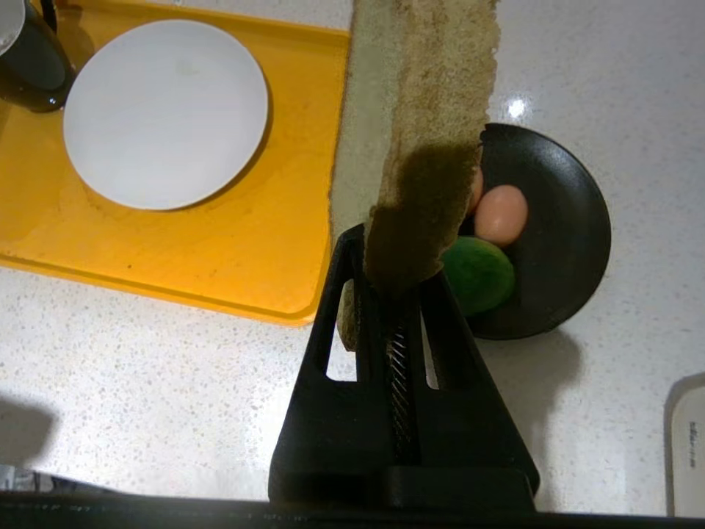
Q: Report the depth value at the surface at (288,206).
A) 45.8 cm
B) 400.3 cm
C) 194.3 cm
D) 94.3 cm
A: A) 45.8 cm
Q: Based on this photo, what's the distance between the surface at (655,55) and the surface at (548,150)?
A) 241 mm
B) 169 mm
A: B) 169 mm
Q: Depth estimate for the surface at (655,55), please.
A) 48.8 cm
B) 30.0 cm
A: A) 48.8 cm
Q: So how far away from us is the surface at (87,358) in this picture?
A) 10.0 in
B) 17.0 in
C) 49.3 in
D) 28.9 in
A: B) 17.0 in
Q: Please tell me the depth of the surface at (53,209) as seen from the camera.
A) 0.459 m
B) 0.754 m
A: A) 0.459 m
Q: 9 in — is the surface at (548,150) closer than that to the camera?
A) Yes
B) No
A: B) No
